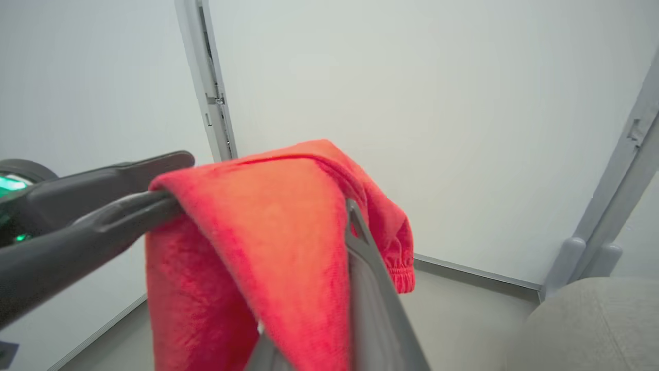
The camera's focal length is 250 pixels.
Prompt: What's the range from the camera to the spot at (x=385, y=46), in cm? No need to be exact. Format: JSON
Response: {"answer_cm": 53}

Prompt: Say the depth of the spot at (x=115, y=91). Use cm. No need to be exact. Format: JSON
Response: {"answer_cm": 50}

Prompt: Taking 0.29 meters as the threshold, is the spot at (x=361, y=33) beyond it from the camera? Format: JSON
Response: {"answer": true}

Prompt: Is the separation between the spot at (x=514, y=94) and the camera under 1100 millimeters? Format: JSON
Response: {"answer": true}

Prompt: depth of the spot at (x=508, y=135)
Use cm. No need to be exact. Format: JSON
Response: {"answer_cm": 51}

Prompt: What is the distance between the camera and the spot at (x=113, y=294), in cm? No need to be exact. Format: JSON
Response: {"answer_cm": 56}

